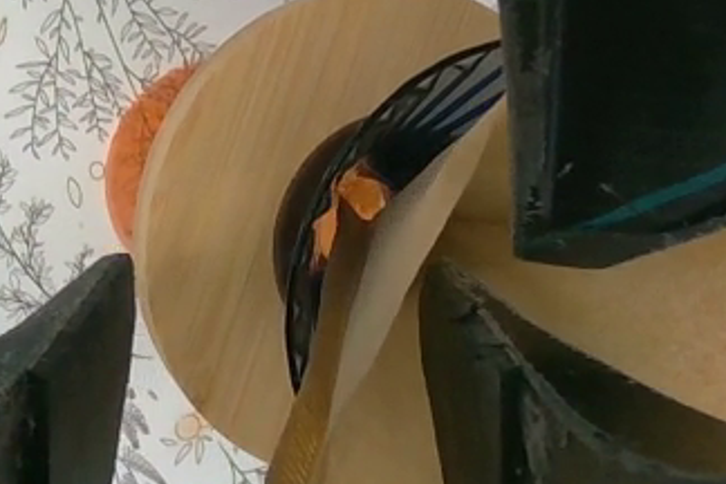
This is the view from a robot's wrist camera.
Estimate the distance from the fingertips to the wooden disc @ (x=314, y=66). (Unit: millimetres)
62 mm.
